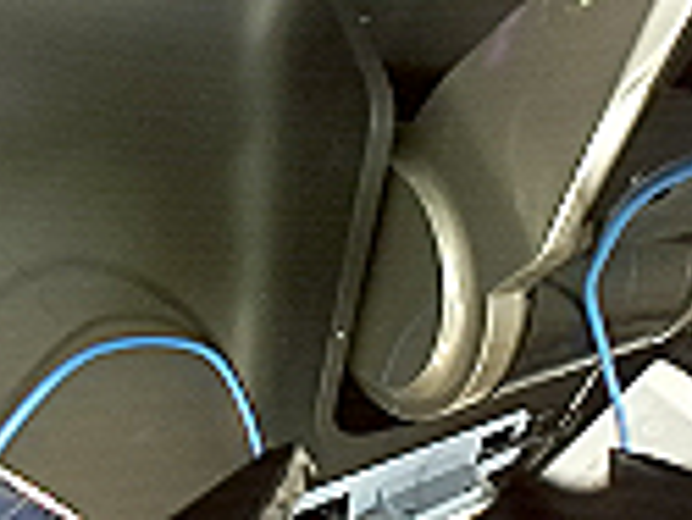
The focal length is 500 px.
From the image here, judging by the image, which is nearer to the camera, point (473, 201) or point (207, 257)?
point (473, 201)

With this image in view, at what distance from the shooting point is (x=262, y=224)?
0.208 metres

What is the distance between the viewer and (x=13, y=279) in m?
0.172

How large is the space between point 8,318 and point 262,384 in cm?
10.9

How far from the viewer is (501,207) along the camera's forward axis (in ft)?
0.530

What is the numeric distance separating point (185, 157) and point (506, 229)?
0.118 metres

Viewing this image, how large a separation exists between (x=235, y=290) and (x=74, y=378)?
71 mm

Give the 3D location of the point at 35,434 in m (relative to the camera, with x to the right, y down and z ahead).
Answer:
(-0.121, 0.068, 0.193)

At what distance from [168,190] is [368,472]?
0.221 metres

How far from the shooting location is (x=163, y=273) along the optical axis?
19.9 cm

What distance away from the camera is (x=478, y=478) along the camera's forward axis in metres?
0.350

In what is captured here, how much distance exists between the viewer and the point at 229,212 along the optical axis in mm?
203

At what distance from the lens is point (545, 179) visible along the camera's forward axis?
5.91 inches

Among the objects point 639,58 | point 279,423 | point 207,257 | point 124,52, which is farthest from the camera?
point 279,423

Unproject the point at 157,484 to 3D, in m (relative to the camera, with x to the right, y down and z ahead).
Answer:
(-0.090, 0.107, 0.234)

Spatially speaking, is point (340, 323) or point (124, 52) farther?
point (340, 323)

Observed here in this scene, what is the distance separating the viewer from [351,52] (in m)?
0.174

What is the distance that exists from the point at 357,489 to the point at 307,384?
4.96 inches

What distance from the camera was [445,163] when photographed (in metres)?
0.177

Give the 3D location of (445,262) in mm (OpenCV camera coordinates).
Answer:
(35, 1, 172)

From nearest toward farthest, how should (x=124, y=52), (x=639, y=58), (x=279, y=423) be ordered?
1. (x=639, y=58)
2. (x=124, y=52)
3. (x=279, y=423)

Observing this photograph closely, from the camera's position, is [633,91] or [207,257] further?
[207,257]

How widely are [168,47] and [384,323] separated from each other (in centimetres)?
13.0
